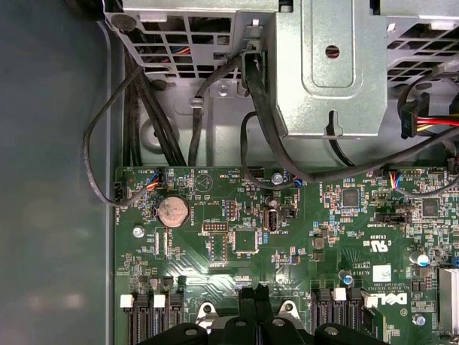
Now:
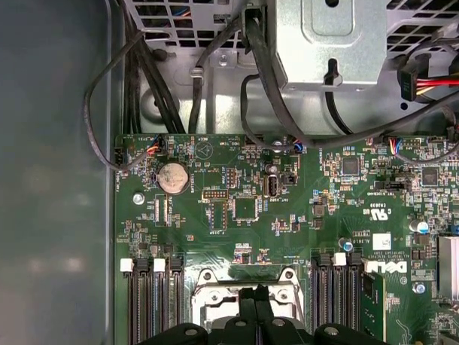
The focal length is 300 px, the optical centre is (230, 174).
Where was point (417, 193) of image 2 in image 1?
[417, 224]
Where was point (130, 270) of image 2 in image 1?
[130, 305]
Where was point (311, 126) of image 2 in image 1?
[312, 156]
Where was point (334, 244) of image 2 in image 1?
[334, 276]
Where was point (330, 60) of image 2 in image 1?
[331, 112]
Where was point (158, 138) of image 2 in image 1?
[158, 173]
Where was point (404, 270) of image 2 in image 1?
[404, 302]
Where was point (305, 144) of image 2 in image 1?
[304, 179]
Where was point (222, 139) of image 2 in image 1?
[222, 172]
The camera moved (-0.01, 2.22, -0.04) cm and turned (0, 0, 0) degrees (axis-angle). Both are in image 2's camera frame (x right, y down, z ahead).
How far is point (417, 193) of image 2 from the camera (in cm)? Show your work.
Match in image 1: (417, 224)
Lens distortion: small
Without the rotation = (417, 224) rotated by (0, 0, 0) degrees = (417, 224)
Disparity in y = 224 - 193 = 31 px
Pixels from centre = 224 - 174 = 50 px
Depth = (focal length × move down - pixels from centre × move ahead) / disparity = (300 × 2.22 - 50 × (-0.04)) / 31 = (666 - (-2)) / 31 = 668 / 31 = 21.5 cm
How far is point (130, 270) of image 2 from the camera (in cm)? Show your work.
Match in image 1: (130, 305)
Lens distortion: small
Without the rotation = (130, 305) rotated by (0, 0, 0) degrees = (130, 305)
Disparity in y = 305 - 270 = 35 px
Pixels from centre = 305 - 174 = 131 px
Depth = (focal length × move down - pixels from centre × move ahead) / disparity = (300 × 2.22 - 131 × (-0.04)) / 35 = (666 - (-5.24)) / 35 = 671.24 / 35 = 19.2 cm
